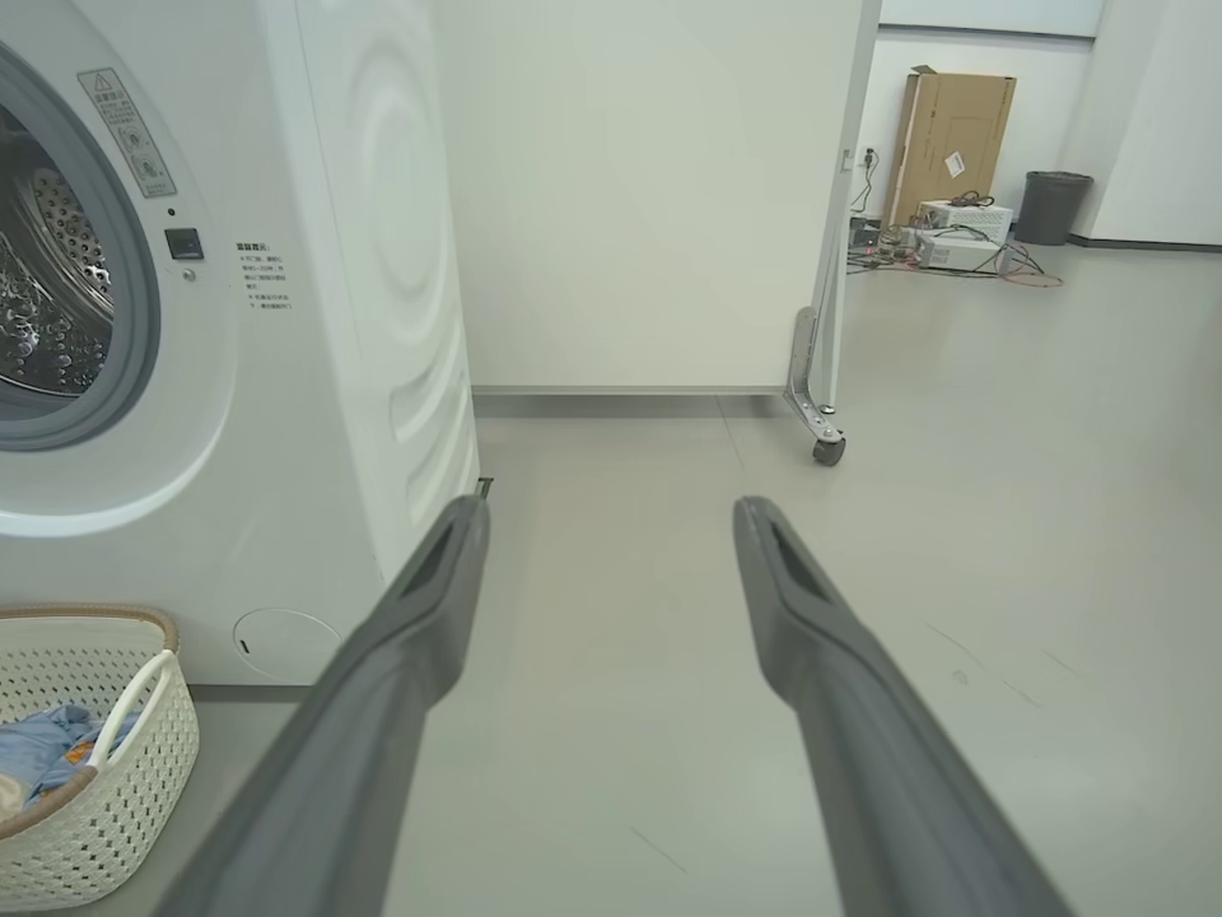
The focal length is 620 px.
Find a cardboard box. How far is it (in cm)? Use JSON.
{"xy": [957, 103], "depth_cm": 260.2}
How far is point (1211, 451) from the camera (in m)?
1.120
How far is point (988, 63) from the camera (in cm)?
257.1
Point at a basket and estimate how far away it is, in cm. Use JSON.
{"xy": [12, 660], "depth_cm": 59.5}
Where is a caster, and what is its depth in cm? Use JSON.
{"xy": [826, 450], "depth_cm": 108.2}
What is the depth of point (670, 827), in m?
0.551
